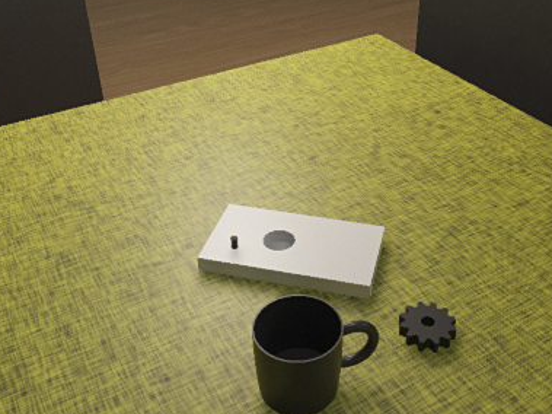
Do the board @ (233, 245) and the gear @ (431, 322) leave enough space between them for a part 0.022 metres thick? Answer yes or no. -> yes
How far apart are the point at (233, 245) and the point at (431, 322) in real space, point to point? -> approximately 0.219 metres
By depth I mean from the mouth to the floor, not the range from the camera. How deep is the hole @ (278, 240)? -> approximately 0.016 metres
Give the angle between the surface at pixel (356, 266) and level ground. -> approximately 0 deg
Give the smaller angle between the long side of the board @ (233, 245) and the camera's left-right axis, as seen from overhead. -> approximately 16 deg
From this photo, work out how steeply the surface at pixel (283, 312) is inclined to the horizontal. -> approximately 89 deg
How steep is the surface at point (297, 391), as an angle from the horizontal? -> approximately 88 deg
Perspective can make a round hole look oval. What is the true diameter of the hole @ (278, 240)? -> approximately 0.035 metres
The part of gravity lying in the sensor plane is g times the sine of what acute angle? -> approximately 54 deg
